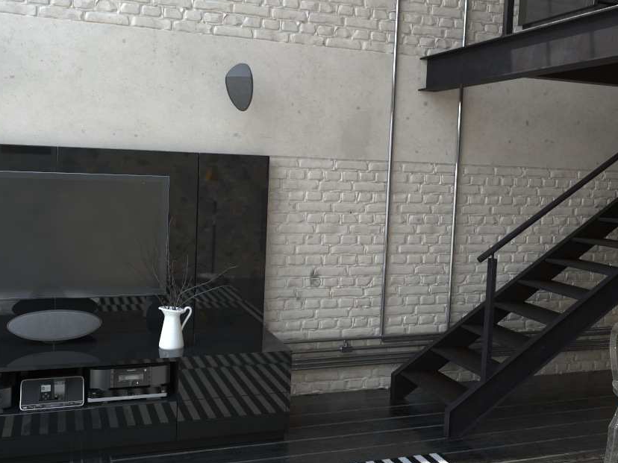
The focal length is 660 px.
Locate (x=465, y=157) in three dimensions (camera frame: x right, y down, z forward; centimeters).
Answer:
(121, -57, 511)

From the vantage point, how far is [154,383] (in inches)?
149

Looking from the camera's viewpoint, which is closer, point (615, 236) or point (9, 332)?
point (9, 332)

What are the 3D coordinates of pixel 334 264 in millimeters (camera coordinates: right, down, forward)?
(181, 237, 4819)

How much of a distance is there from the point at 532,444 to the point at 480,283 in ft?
4.72

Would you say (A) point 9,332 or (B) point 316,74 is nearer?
(A) point 9,332

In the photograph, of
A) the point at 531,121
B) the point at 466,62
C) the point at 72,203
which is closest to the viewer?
the point at 72,203

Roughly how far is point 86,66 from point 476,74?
250 cm

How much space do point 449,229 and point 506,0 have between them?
1805mm

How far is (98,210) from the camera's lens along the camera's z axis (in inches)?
159

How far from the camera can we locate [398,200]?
495cm

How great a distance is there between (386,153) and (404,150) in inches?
5.6

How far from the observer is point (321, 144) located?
15.3 ft

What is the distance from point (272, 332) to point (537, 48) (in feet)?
8.32

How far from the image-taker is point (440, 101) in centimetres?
498

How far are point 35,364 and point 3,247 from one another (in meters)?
0.79

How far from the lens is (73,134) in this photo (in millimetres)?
4078

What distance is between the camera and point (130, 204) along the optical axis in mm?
4097

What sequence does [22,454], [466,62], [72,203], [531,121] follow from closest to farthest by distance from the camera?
1. [22,454]
2. [72,203]
3. [466,62]
4. [531,121]

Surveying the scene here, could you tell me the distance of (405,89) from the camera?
16.0 feet

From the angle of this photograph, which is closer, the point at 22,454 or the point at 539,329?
the point at 22,454

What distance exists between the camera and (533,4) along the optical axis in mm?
3856

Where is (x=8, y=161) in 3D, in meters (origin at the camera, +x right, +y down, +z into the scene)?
(-1.79, -0.42, 3.88)
